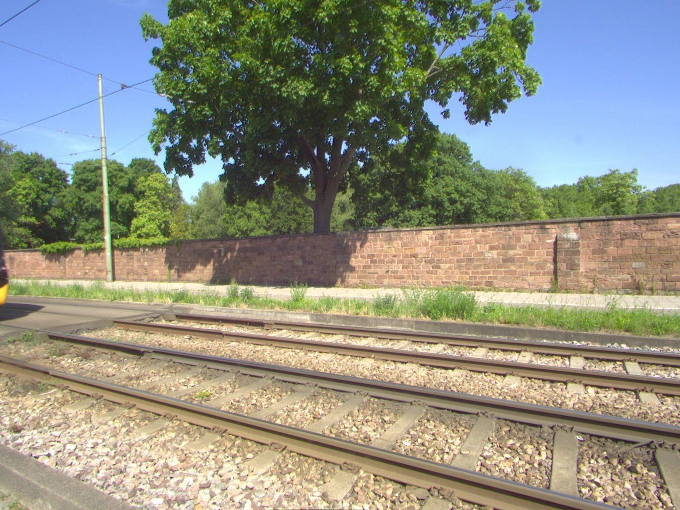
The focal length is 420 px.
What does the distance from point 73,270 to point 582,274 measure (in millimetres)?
26427

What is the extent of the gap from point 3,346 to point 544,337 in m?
9.69

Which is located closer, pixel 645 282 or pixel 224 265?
pixel 645 282

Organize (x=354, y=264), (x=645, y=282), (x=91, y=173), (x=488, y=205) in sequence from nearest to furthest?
(x=645, y=282), (x=354, y=264), (x=488, y=205), (x=91, y=173)

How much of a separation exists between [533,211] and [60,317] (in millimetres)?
73533

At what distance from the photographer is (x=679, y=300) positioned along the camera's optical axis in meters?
10.5

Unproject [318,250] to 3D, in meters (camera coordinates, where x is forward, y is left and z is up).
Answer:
(16.24, 0.84, 0.15)

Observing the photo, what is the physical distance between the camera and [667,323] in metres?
6.87

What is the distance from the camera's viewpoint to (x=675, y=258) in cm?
1124

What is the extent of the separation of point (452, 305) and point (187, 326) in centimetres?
537

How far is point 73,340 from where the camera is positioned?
7403 mm

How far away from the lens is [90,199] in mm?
76685

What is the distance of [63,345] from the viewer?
7.36 meters

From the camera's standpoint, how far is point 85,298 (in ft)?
45.0

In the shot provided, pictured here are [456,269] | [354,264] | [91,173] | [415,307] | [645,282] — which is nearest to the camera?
[415,307]

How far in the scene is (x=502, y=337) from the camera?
755cm

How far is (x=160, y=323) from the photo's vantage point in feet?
32.9

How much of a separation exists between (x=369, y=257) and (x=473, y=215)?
1606 inches

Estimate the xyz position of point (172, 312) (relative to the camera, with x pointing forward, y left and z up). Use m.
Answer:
(10.51, 4.35, -1.43)

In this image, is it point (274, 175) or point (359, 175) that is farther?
point (359, 175)

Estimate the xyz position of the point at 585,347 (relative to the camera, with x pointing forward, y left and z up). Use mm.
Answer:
(6484, -3675, -1343)

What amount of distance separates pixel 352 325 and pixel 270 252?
361 inches

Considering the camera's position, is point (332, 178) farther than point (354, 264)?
Yes
